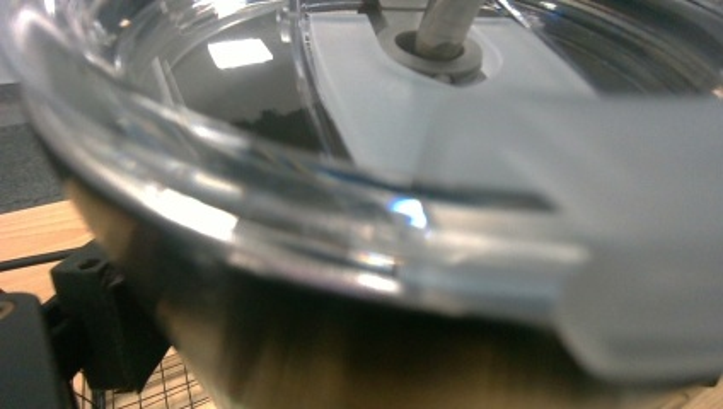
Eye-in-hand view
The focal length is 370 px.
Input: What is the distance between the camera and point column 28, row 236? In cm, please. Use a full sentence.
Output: The camera's distance to point column 28, row 236 comes out to 28.1 centimetres.
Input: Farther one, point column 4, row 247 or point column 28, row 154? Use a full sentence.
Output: Of the two, point column 4, row 247 and point column 28, row 154, the farther is point column 28, row 154.
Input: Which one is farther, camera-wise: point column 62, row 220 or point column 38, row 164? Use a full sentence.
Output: Measured from the camera, the farther of point column 62, row 220 and point column 38, row 164 is point column 38, row 164.
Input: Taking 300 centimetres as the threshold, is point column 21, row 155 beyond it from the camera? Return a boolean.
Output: false
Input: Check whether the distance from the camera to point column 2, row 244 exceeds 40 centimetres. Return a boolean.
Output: false
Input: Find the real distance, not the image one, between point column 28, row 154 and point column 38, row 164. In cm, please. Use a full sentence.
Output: The straight-line distance between point column 28, row 154 and point column 38, row 164 is 6.9 centimetres.
